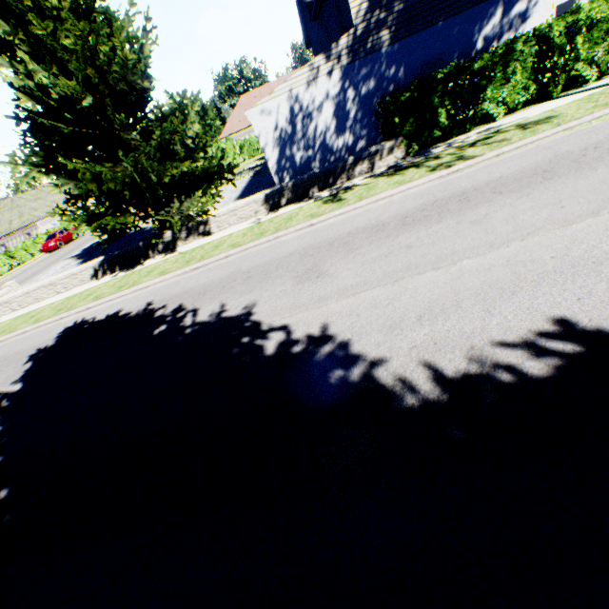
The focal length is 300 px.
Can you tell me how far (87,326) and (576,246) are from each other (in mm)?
11181

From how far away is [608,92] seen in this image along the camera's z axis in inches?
339

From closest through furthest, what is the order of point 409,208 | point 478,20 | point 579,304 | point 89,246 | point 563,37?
1. point 579,304
2. point 409,208
3. point 563,37
4. point 478,20
5. point 89,246

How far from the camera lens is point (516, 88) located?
10.1m

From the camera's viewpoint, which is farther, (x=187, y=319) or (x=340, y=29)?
(x=340, y=29)

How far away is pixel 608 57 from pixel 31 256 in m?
47.0

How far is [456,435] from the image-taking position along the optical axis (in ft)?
9.02

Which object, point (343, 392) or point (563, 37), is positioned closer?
point (343, 392)

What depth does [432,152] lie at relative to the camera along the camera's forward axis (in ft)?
33.4

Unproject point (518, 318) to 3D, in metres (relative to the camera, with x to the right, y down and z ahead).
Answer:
(2.48, 0.16, 3.54)

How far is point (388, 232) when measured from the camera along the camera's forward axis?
6652 millimetres

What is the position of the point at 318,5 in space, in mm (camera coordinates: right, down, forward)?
(728, -15786, 16062)

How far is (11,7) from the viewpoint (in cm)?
788

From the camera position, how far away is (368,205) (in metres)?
8.62

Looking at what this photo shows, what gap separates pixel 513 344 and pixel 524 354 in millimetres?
160

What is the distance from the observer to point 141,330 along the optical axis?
7.20 m

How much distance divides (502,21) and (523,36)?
81.6 inches

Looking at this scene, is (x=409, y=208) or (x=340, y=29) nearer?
(x=409, y=208)

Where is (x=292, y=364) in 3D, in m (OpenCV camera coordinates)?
(-0.17, 0.85, 4.30)

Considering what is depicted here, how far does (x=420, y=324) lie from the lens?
404 centimetres

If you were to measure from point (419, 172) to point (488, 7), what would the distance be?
8.32 meters

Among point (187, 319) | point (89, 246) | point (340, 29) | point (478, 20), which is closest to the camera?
point (187, 319)

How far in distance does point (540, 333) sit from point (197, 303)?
6535mm
